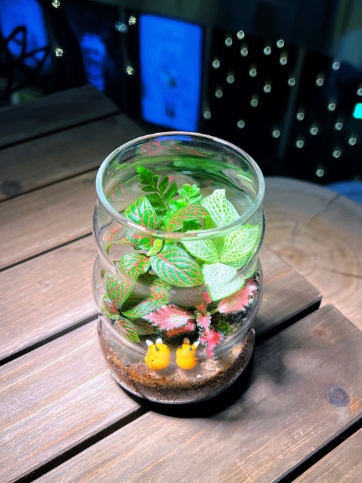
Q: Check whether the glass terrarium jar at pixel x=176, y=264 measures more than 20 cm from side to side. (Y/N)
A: N
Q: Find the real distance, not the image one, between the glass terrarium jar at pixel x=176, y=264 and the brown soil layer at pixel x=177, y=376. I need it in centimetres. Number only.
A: 7
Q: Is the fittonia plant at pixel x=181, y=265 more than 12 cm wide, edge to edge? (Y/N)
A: N
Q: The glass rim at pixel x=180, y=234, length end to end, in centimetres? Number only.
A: 8
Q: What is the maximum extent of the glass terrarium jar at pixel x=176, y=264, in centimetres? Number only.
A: 14
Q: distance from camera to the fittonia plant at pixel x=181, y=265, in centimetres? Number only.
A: 33
